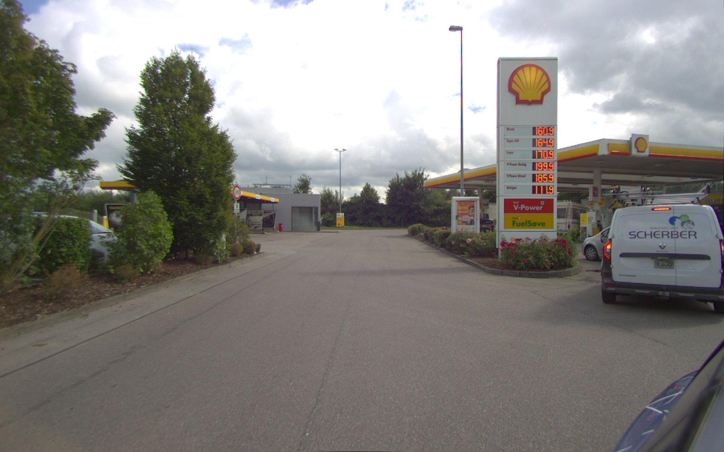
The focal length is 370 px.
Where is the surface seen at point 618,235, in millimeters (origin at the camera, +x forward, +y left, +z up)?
(6691, -4664, -234)

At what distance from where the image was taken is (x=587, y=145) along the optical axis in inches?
842

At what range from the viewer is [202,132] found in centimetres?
1016

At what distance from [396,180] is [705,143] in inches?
1784

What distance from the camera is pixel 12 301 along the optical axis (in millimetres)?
5326

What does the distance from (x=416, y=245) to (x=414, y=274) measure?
1263 cm

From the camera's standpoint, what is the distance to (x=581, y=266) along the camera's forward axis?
464 inches

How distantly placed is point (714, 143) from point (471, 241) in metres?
18.9

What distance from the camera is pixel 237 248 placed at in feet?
42.8

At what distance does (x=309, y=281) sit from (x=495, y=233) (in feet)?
31.4

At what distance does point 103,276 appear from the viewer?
765cm

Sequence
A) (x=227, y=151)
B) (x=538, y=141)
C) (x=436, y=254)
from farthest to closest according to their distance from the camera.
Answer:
(x=436, y=254) > (x=538, y=141) > (x=227, y=151)

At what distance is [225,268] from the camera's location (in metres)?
10.9

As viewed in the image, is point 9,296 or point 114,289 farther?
point 114,289

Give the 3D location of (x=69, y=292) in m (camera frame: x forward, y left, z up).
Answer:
(6.09, 4.68, -1.11)

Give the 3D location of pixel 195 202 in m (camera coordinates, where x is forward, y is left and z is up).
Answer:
(10.39, 4.50, 0.50)

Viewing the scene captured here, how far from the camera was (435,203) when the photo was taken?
6451cm

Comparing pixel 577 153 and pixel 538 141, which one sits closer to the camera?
pixel 538 141

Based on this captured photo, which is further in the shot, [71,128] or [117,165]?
[117,165]

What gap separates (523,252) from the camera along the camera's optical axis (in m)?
11.3

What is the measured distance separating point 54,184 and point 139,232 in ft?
6.21

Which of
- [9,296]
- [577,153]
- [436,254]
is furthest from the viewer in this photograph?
[577,153]

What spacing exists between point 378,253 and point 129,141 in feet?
34.1
